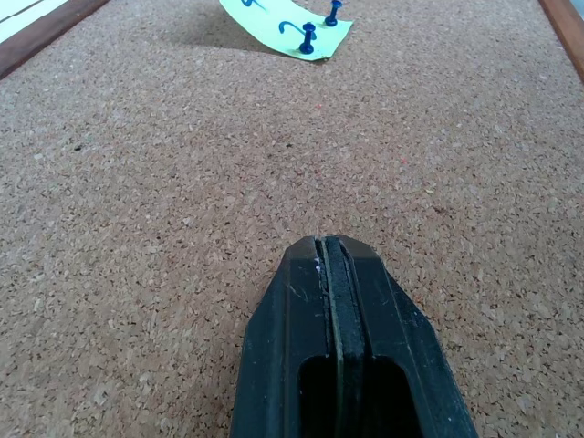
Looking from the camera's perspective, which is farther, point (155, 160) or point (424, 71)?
point (424, 71)

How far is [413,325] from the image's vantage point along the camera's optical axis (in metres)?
0.07

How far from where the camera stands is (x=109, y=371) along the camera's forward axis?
3.37 inches

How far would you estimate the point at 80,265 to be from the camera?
0.10m

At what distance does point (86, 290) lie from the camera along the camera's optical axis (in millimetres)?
98

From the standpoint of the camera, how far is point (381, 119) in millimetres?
151

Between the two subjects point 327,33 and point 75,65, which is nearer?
point 75,65

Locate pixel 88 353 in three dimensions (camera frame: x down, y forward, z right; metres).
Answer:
(0.033, 0.088, -0.050)

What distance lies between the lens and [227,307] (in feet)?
0.32

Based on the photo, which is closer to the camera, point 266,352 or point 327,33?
point 266,352

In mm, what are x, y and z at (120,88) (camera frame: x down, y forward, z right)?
(-59, 156, -75)

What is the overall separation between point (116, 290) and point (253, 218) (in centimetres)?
4.5

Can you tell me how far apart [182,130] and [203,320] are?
0.263 feet

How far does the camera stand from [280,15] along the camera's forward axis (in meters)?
0.20

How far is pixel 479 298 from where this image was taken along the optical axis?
10.1 centimetres

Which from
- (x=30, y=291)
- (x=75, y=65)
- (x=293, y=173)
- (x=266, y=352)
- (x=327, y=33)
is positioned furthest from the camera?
(x=327, y=33)

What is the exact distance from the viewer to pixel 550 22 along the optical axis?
22.2cm

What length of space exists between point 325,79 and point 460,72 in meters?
0.07

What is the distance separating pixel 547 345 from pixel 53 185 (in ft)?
0.52

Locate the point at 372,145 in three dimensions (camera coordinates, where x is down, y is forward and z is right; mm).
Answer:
(-30, 140, 32)

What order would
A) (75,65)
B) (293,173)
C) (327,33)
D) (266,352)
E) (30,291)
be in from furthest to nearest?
(327,33) > (75,65) > (293,173) > (30,291) > (266,352)

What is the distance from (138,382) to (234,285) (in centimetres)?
3.3

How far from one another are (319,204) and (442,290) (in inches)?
1.81
